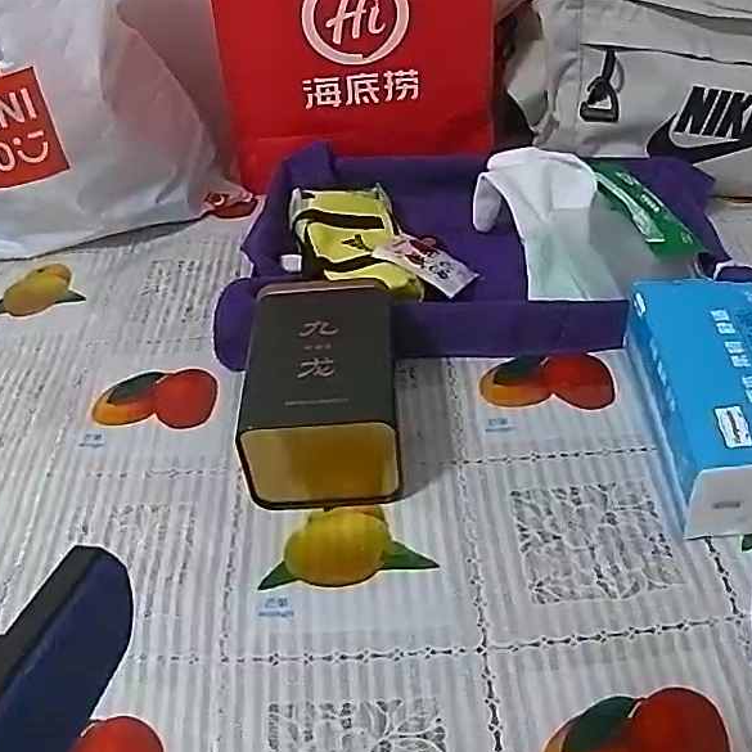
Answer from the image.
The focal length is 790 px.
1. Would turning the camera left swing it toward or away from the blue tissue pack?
Away from.
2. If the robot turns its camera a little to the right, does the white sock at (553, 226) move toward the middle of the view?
Yes.
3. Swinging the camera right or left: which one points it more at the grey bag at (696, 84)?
Right.
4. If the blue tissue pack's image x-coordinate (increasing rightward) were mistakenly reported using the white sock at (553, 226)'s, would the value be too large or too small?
Too small.
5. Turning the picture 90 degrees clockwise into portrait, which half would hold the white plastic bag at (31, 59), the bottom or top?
Top.
